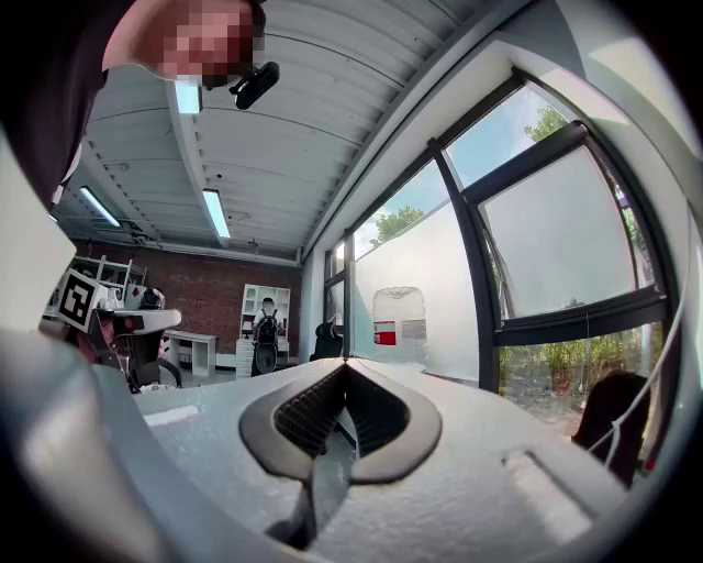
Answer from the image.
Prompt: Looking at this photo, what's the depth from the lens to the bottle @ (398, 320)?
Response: 64.8 cm from the camera.

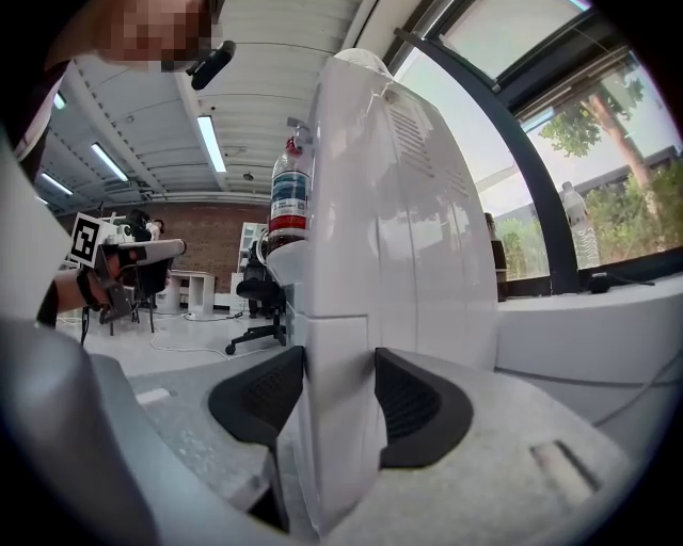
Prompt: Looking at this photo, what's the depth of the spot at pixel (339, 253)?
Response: 10.6 cm from the camera.

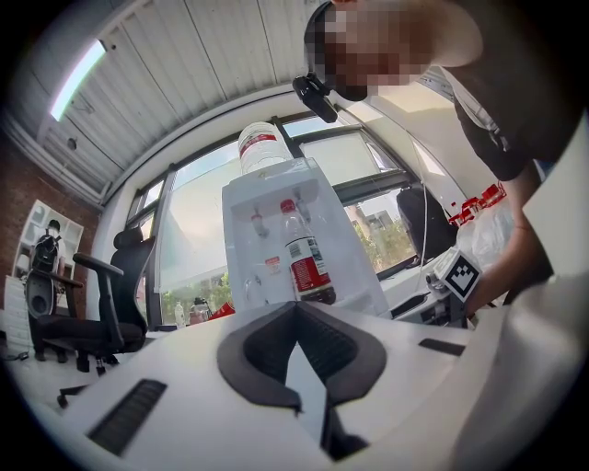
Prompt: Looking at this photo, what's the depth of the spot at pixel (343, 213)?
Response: 29.6 cm from the camera.

